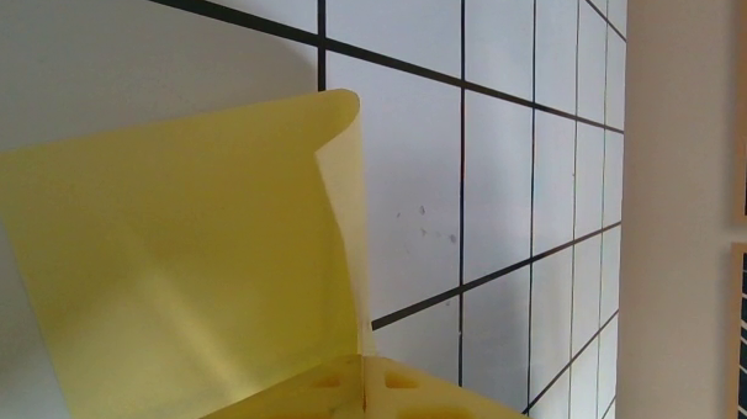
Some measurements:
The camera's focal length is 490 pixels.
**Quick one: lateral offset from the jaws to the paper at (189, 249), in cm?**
left: 4.2

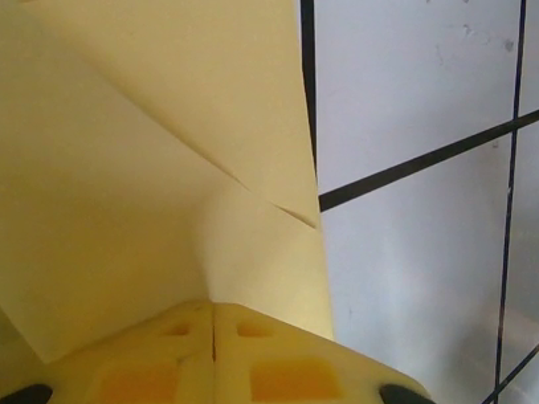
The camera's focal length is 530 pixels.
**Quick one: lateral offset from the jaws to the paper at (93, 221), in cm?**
left: 1.7

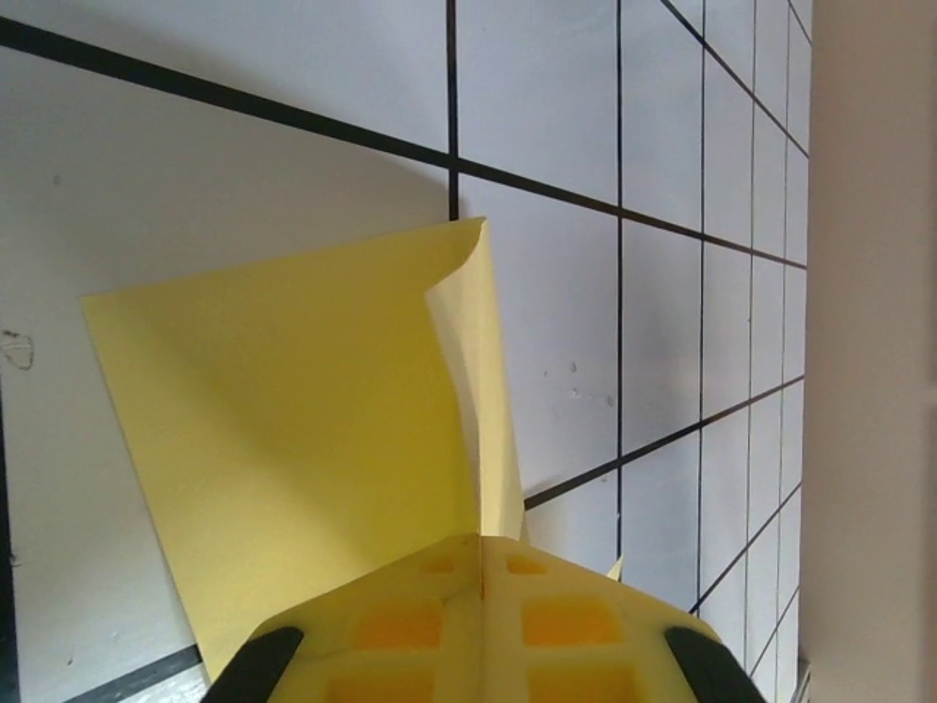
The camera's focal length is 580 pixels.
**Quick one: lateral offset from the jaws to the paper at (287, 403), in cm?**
left: 3.7

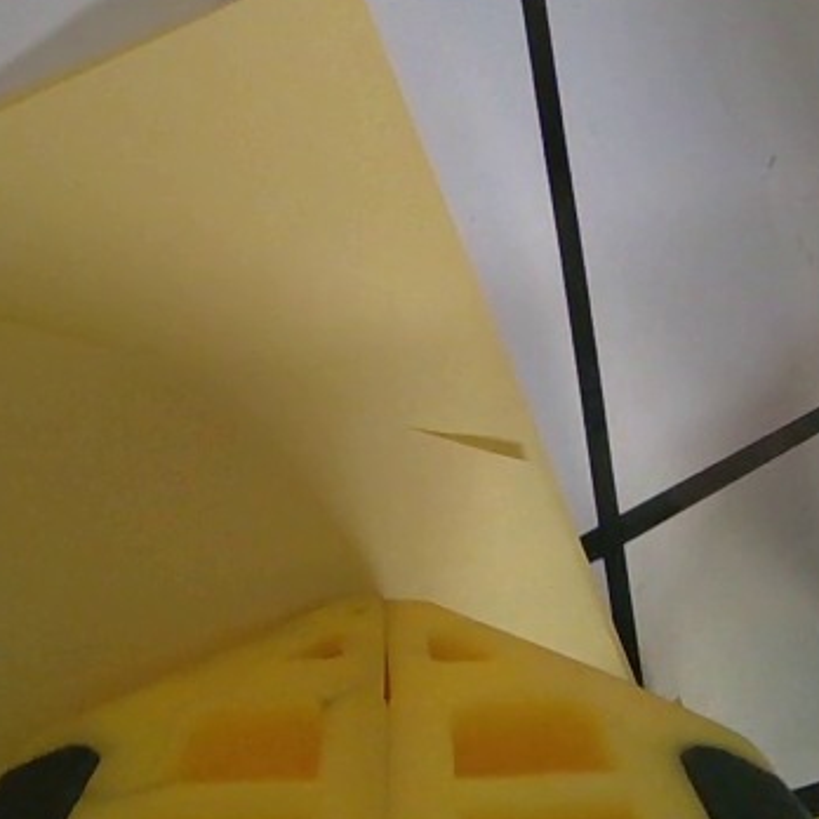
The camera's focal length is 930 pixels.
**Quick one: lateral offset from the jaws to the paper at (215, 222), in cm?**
left: 1.5

